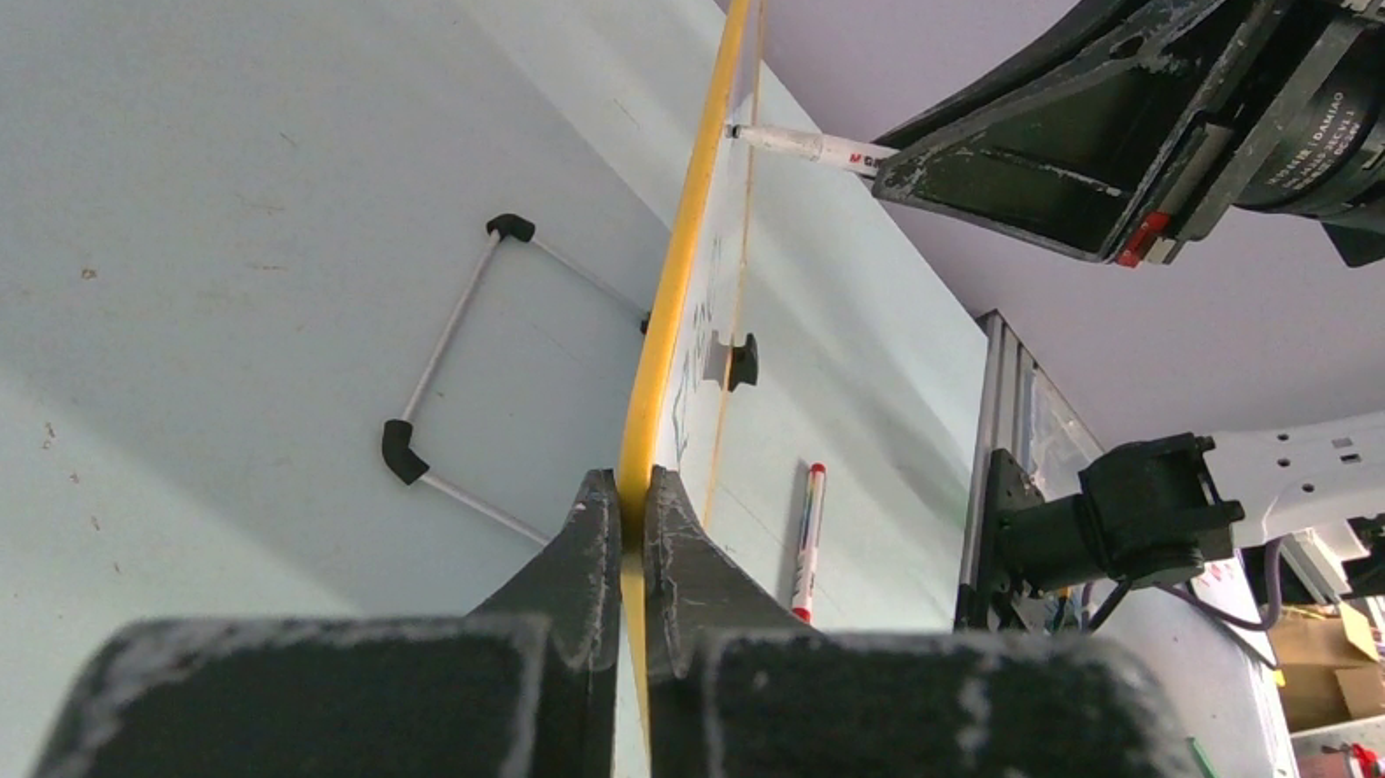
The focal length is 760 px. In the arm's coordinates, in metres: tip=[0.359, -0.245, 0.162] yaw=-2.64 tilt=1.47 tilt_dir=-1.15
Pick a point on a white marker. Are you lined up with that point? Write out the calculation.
White marker: at (851, 155)
Where the gripper would land if it went straight down: (353, 651)
Gap right in the image ≈ 0.082 m
Gap up in the image ≈ 0.145 m
Image right, in the arm's axes = (cos(yaw), sin(yaw)) = (cos(-2.64), sin(-2.64)) = (-0.877, -0.481)
Image up, in the arm's axes = (-sin(yaw), cos(yaw)) = (0.481, -0.877)
Move = gap right * image right + gap up * image up = 0.082 * (-0.877, -0.481) + 0.145 * (0.481, -0.877) = (-0.002, -0.167) m
Target = tip + move = (0.359, -0.245) + (-0.002, -0.167) = (0.357, -0.412) m
Length of the move = sqrt((-0.002)^2 + (-0.167)^2) = 0.167 m
Lined up (within 0.02 m)? 0.167 >= 0.02, so no
